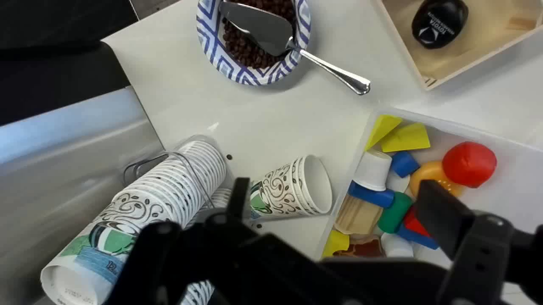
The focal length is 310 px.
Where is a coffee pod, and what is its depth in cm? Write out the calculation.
Location: (373, 170)
Edges: (367, 188), (381, 152)
Size in pixels = √((381 - 367)² + (188 - 152)²) = 39 px
True size ≈ 5.4 cm
Distance = focal length × true size / size in pixels = 310 × 5.4 / 39 = 42.9 cm
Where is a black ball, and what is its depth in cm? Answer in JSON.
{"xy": [439, 21], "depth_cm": 34.0}
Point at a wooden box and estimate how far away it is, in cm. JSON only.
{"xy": [494, 36], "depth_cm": 36.9}
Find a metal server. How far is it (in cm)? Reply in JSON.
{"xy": [259, 27], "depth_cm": 40.6}
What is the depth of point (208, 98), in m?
0.494
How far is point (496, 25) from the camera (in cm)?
36.7
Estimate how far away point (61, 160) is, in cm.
38.5
